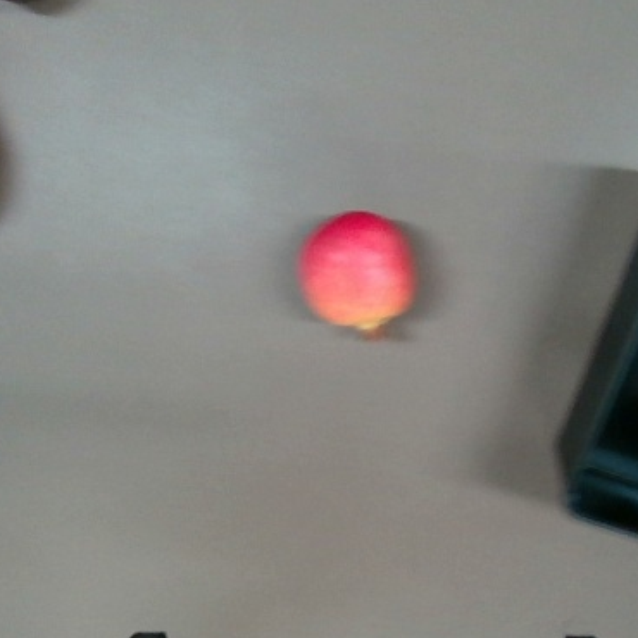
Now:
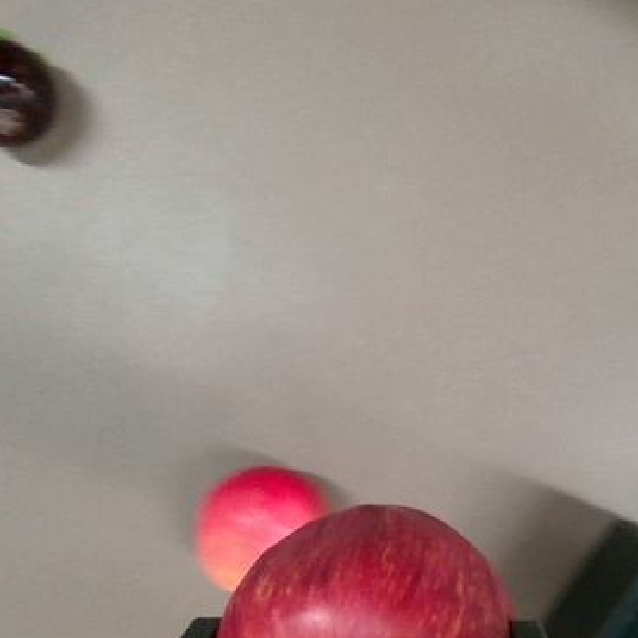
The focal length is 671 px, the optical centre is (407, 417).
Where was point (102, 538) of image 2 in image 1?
[226, 330]
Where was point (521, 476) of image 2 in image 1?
[566, 166]
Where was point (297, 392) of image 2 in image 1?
[348, 150]
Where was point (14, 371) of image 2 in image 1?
[107, 209]
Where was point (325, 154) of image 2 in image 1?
out of view
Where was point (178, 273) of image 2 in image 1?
[212, 73]
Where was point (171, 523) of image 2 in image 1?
[277, 300]
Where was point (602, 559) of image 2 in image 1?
out of view
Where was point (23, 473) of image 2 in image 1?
[144, 295]
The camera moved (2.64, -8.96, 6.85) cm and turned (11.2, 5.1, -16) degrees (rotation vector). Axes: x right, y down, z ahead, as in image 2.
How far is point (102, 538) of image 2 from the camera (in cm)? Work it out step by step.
In image 1: (226, 330)
Lens distortion: small
With the camera's turn undone = (226, 330) rotated by (-11.2, -5.1, 16) degrees = (177, 404)
Shift in y = 404 - 538 = -134 px
Pixels from centre = 404 - 417 = -13 px
Depth = (focal length · move down - pixels from centre · move ahead) / shift = (671 · (-8.96) - (-13) · 6.85) / (-134) = (-6012.16 - (-89.05)) / (-134) = -5923.11 / (-134) = 44.2 cm
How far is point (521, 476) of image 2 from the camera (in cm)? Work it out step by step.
In image 1: (566, 166)
Lens distortion: small
With the camera's turn undone = (566, 166) rotated by (-11.2, -5.1, 16) degrees = (540, 350)
Shift in y = 350 - 476 = -126 px
Pixels from centre = 350 - 417 = -67 px
Depth = (focal length · move down - pixels from centre · move ahead) / shift = (671 · (-8.96) - (-67) · 6.85) / (-126) = (-6012.16 - (-458.95)) / (-126) = -5553.21 / (-126) = 44.1 cm
